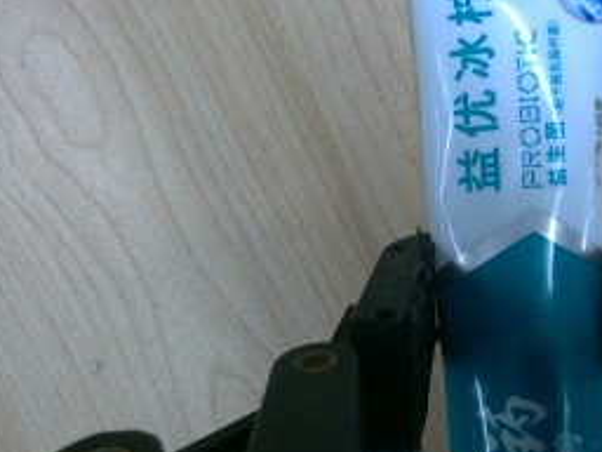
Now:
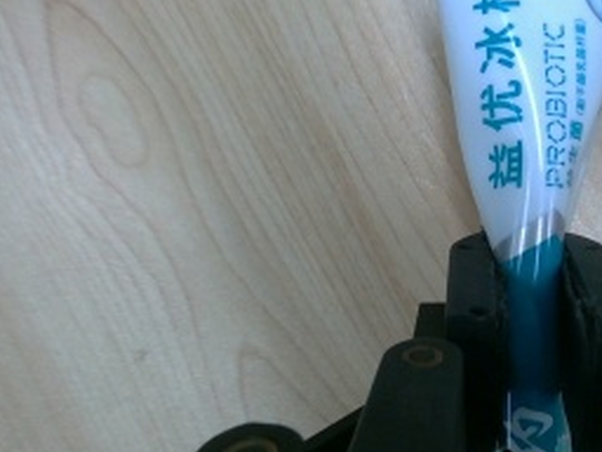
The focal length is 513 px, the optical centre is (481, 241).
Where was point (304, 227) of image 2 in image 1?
[291, 230]
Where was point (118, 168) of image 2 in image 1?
[71, 148]
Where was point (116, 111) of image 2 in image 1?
[68, 79]
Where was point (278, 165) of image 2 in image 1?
[263, 156]
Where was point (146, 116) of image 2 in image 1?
[105, 87]
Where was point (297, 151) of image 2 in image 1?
[286, 141]
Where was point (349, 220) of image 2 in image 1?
[344, 225]
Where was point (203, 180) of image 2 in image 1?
[173, 168]
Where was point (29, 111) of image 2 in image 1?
out of view
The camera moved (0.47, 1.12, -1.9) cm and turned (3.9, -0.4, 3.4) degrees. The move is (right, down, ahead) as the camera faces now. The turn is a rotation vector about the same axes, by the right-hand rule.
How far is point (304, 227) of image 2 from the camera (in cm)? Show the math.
In image 1: (291, 230)
Lens distortion: small
With the camera's turn undone = (291, 230) rotated by (-3.9, 0.4, -3.4) degrees = (295, 276)
Disparity in y = 276 - 227 = 49 px
Pixels from centre = 276 - 241 = 35 px
Depth = (focal length × move down - pixels from centre × move ahead) / disparity = (513 × 1.12 - 35 × (-1.9)) / 49 = (574.56 - (-66.5)) / 49 = 641.06 / 49 = 13.1 cm
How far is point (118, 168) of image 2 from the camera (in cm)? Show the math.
In image 1: (71, 148)
Lens distortion: small
With the camera's turn undone = (71, 148) rotated by (-3.9, 0.4, -3.4) degrees = (77, 208)
Disparity in x = 77 - 118 = -41 px
Pixels from centre = 77 - 481 = -404 px
Depth = (focal length × move right - pixels from centre × move ahead) / disparity = (513 × 0.47 - (-404) × (-1.9)) / (-41) = (241.11 - 767.6) / (-41) = -526.49 / (-41) = 12.8 cm
